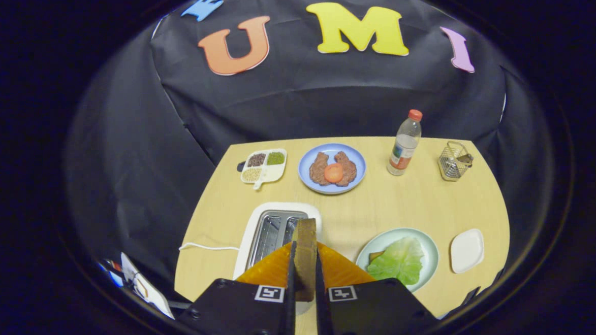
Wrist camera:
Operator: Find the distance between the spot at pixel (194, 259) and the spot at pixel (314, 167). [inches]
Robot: They're about 20.0 inches apart.
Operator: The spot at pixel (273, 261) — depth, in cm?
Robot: About 9.9 centimetres from the camera.
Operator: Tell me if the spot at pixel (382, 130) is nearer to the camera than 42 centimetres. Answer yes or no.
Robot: No.
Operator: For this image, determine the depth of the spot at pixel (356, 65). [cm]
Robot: 46.7 centimetres, roughly.
